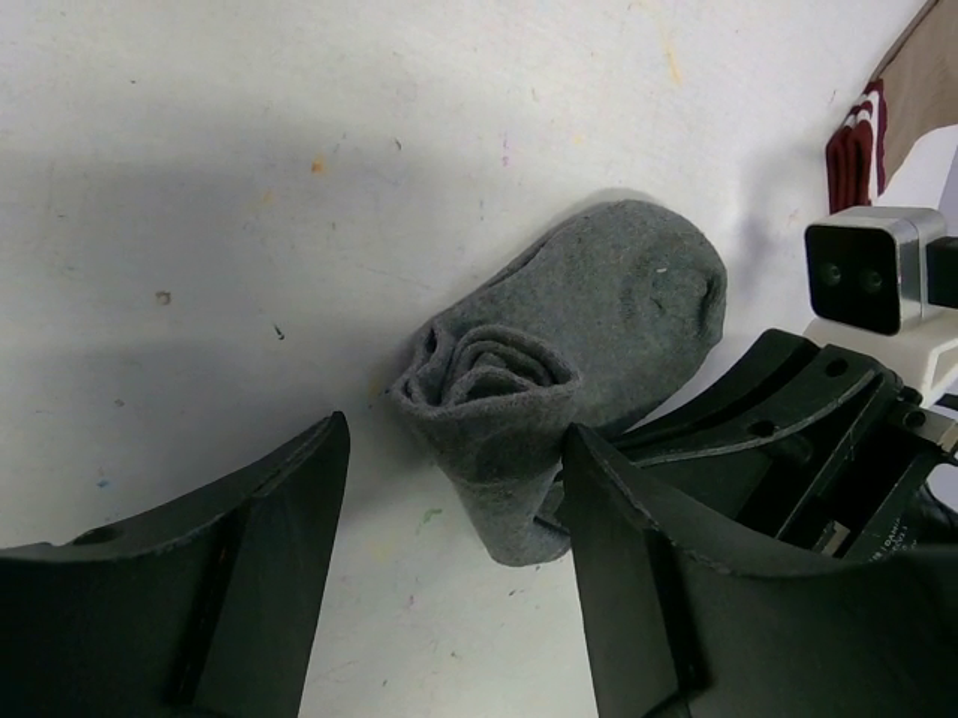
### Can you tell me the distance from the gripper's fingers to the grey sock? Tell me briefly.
The fingertips are 0.077 m from the grey sock.

